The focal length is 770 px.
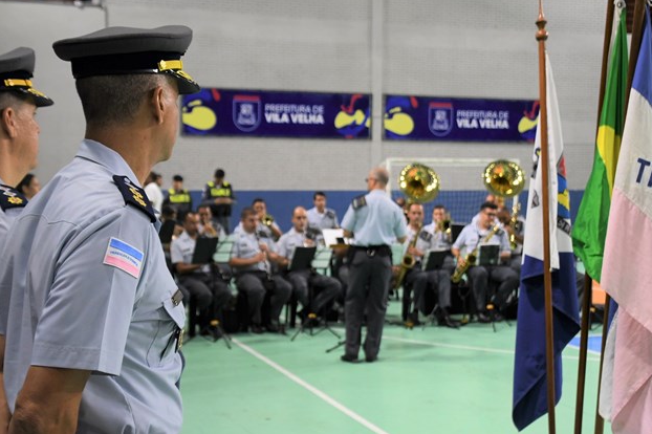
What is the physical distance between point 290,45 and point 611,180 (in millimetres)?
17337

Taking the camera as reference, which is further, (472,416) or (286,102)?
(286,102)

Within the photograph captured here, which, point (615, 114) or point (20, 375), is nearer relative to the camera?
point (20, 375)

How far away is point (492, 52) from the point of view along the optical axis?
2163 centimetres

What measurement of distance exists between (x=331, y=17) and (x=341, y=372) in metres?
13.9

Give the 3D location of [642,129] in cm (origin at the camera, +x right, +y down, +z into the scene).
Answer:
(125, -34, 308)

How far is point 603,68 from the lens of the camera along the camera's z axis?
342 centimetres

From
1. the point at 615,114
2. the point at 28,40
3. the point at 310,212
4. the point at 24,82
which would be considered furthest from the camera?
the point at 28,40

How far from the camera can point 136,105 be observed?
1.91 m

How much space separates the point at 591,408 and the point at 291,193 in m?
13.9

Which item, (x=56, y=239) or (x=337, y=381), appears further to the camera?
(x=337, y=381)

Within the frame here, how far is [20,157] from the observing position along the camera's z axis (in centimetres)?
269

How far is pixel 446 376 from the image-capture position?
8.11m

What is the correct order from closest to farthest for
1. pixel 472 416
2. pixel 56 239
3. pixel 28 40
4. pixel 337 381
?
1. pixel 56 239
2. pixel 472 416
3. pixel 337 381
4. pixel 28 40

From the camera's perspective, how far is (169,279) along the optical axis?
73.2 inches

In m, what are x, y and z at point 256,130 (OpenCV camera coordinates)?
(-1.78, -2.21, 19.83)

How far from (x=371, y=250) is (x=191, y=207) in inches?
376

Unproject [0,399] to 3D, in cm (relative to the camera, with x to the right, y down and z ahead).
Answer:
(-83, 47, 195)

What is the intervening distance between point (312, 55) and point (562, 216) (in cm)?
1709

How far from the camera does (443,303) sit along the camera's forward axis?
36.8ft

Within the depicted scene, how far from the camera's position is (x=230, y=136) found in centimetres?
1957

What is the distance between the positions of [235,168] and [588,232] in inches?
660

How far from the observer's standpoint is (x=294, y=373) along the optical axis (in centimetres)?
823
